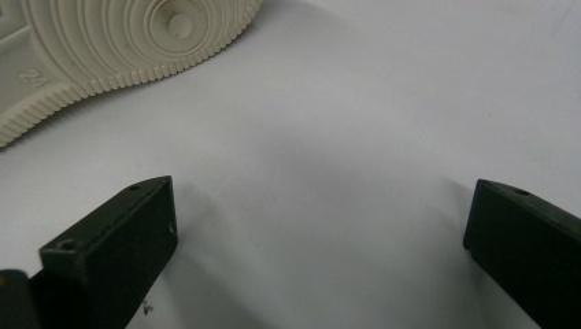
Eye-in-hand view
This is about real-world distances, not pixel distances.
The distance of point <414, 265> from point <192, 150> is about 10.0 cm.
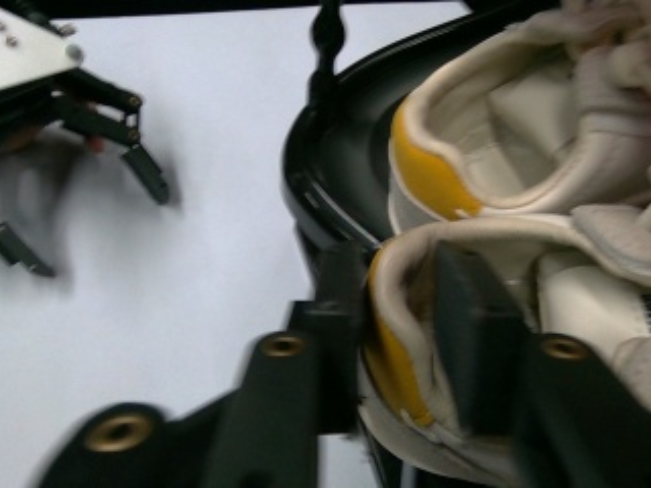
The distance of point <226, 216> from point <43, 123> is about 12.0 cm.
